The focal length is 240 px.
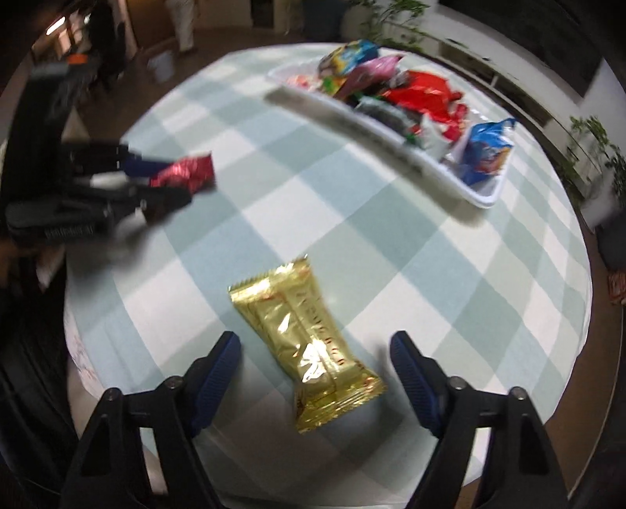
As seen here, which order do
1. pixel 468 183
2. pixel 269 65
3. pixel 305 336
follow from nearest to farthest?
1. pixel 305 336
2. pixel 468 183
3. pixel 269 65

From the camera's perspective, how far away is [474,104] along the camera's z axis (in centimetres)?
28.5

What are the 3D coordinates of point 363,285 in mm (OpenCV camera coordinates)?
(31, 9, 147)

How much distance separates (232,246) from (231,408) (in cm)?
10.1

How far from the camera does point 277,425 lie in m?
0.112

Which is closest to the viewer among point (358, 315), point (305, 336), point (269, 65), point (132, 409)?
point (132, 409)

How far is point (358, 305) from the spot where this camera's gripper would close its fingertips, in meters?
0.033

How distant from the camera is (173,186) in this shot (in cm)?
15.6

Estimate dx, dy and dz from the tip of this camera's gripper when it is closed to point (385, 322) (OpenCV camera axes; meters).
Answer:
(0.042, -0.005, 0.009)

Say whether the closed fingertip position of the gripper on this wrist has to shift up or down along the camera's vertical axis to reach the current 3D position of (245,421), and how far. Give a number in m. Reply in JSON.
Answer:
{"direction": "down", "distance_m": 0.049}

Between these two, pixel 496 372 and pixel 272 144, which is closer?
pixel 496 372

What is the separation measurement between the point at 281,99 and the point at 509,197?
0.284 m

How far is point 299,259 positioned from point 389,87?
20.9 centimetres

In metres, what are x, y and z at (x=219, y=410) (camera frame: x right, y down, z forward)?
(-0.054, 0.080, 0.113)

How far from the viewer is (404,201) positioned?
0.572ft

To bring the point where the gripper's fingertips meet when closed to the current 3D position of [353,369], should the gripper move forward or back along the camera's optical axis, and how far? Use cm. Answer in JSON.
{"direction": "back", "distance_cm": 2.0}

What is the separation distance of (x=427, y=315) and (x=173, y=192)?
0.197 metres

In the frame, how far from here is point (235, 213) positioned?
163 mm

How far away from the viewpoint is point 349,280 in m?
0.148

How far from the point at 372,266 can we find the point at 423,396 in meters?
0.095

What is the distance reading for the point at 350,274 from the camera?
5.89 inches

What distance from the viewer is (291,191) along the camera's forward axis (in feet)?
0.564

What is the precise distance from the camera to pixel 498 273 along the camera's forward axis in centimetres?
15.4

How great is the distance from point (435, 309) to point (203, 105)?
331mm

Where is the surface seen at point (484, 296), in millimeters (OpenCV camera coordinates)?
(128, 20, 146)

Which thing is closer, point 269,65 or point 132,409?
point 132,409

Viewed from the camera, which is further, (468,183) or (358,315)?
(468,183)
